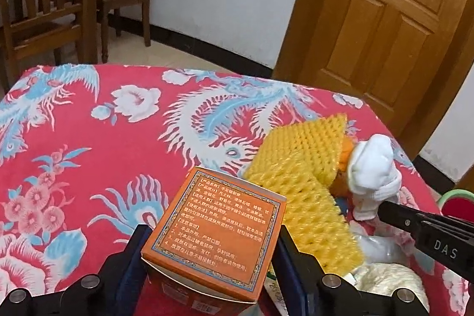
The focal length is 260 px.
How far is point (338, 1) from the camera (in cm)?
115.0
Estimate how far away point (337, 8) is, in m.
1.18
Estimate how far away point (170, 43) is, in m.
1.72
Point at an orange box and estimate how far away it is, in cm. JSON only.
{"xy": [209, 252], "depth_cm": 8.9}
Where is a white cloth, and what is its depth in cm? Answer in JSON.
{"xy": [372, 176], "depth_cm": 17.3}
